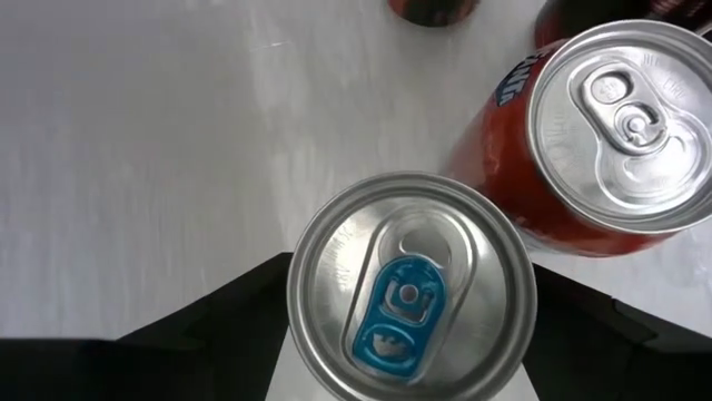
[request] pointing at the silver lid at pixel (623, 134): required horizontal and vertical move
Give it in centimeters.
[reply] The move is 5.5 cm to the right and 4.1 cm up.
